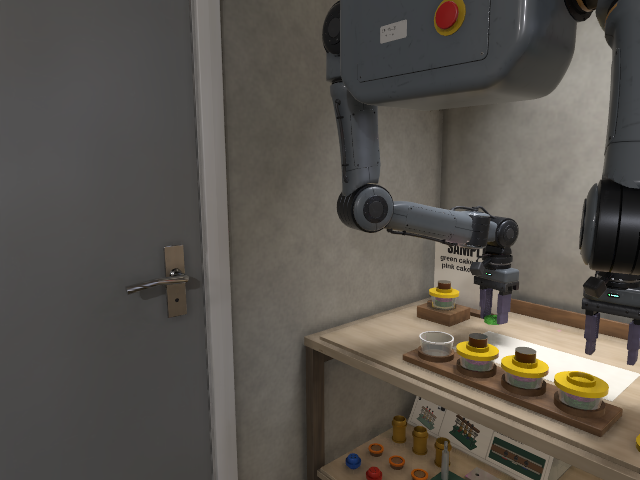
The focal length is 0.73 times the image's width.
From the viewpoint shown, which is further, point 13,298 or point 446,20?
point 13,298

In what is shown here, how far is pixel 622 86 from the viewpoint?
493 mm

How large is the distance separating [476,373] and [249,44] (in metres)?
0.832

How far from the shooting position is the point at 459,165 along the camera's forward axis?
148.0 cm

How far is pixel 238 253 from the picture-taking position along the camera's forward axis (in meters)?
1.064

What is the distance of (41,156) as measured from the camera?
2.593 ft

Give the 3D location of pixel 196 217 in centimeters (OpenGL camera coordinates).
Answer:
(-26.0, 4.7, -98.8)

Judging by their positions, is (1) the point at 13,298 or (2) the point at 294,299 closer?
(1) the point at 13,298

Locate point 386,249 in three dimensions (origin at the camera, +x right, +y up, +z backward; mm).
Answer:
(198, -28, -1400)

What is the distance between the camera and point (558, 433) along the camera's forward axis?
0.759 meters

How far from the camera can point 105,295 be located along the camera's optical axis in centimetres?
88.5

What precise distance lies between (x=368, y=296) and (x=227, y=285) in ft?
1.590

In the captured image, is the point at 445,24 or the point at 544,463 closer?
the point at 445,24

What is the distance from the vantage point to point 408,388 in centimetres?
96.8

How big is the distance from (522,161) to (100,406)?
1209 mm

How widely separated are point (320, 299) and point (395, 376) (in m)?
0.327

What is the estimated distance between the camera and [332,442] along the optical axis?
134.3 centimetres

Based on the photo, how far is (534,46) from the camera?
0.562 meters

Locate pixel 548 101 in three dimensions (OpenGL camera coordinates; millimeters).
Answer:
(611, 371, -1257)

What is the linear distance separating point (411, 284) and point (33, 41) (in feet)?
3.788

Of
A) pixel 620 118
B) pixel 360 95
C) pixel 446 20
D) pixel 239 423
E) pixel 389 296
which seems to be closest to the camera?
pixel 620 118

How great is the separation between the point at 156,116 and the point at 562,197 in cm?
103.3

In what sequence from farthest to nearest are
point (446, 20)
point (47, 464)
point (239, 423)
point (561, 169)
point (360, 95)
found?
point (561, 169) > point (239, 423) > point (47, 464) > point (360, 95) > point (446, 20)
